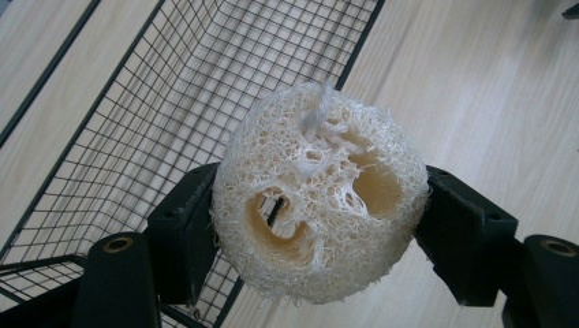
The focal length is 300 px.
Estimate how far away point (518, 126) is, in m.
0.27
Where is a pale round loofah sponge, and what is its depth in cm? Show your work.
Position in the image: (320, 153)
Edge pixels: (274, 296), (358, 101)
Apparent span = sqrt((358 - 274)**2 + (296 - 101)**2) = 212 px
Real span ~ 5.2 cm
Distance = focal length * real span / apparent span = 300 * 5.2 / 212 = 7.4 cm
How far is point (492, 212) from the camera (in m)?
0.07
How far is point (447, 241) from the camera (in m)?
0.08
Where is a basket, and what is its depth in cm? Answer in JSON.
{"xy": [217, 52], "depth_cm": 29.0}
